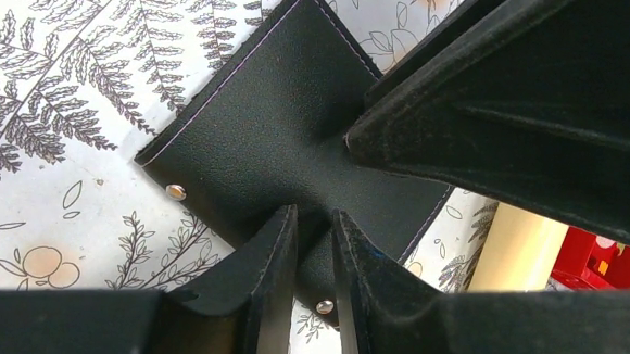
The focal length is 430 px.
Does reaching the card holder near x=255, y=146 mean moving the hand left or right?

Left.

In the direction the fingers point, how far is the card holder ahead of the jaws?

0.013 metres.

